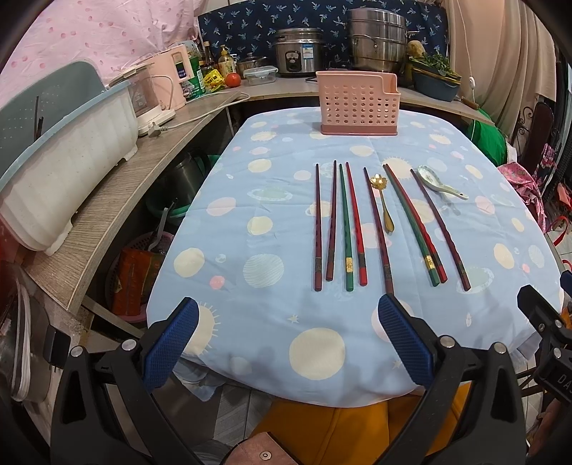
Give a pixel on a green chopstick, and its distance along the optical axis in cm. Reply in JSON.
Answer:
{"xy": [346, 229], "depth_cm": 27.3}

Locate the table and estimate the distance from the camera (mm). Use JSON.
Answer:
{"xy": [222, 322], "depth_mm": 214}

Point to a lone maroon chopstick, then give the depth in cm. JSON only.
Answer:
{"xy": [443, 228], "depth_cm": 25.3}

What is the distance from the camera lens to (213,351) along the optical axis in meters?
0.19

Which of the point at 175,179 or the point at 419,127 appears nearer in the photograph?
the point at 419,127

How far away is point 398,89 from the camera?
67.6 cm

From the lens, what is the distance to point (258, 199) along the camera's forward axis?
33.7 centimetres

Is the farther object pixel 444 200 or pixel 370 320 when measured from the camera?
pixel 444 200

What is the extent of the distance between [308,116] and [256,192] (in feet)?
1.18

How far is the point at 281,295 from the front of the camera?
22.9cm

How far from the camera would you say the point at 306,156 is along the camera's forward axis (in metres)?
0.41

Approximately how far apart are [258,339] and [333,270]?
0.367 feet

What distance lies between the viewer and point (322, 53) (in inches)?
30.69

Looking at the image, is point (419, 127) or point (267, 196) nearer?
point (267, 196)

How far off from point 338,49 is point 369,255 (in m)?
1.28

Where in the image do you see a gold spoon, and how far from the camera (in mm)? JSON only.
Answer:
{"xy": [384, 204], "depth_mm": 298}

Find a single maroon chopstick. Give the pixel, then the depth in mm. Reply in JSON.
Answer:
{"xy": [380, 233], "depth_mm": 262}

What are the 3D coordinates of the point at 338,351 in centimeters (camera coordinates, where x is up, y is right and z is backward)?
(-11.3, 4.9, -18.1)

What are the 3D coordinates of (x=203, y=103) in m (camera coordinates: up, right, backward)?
(0.432, -0.280, -0.612)

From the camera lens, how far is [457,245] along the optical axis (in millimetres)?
233

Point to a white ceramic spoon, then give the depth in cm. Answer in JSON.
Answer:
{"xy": [438, 184], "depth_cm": 31.1}

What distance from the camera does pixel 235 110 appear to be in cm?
80.3

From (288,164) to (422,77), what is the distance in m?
0.77
